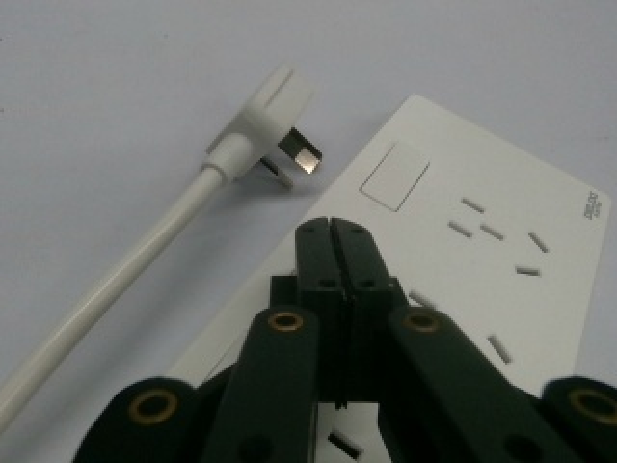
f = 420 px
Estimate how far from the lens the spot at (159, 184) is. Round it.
about 0.15m

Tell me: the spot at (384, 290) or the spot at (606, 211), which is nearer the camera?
the spot at (384, 290)

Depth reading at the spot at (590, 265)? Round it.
about 0.14m

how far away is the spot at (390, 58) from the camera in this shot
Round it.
about 0.23m

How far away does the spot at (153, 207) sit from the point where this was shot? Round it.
about 0.15m

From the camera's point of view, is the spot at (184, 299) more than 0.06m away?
yes

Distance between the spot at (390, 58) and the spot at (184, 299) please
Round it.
about 0.17m

